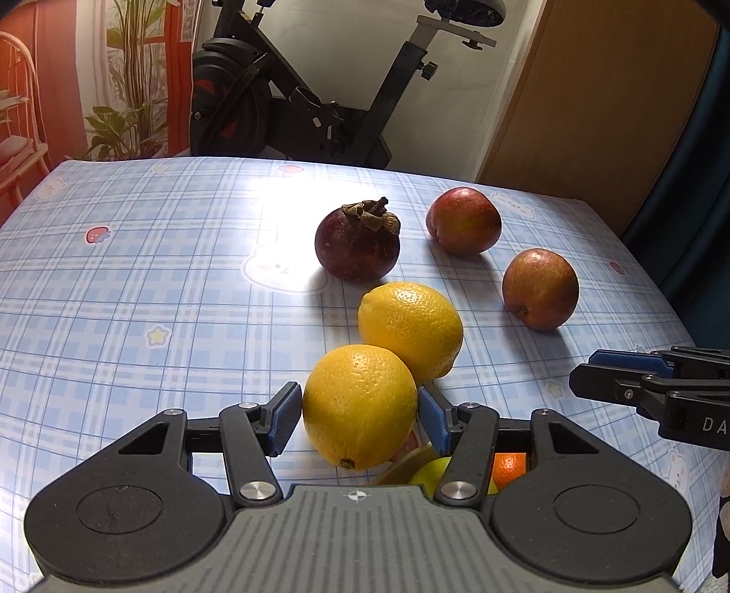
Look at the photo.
Depth estimate for the point at column 337, row 196, please. Roughly is fine.
I'd say 0.34 meters.
Which of the two, the point at column 263, row 109 or the point at column 460, row 453, is further from the camera?
It would be the point at column 263, row 109.
Let me know the depth of the point at column 641, row 229. Roughly is fine.
It's 0.49 meters away.
Please report the distance between the lens and the point at column 387, row 458. Roughly is fine.
Looks like 0.13 meters.
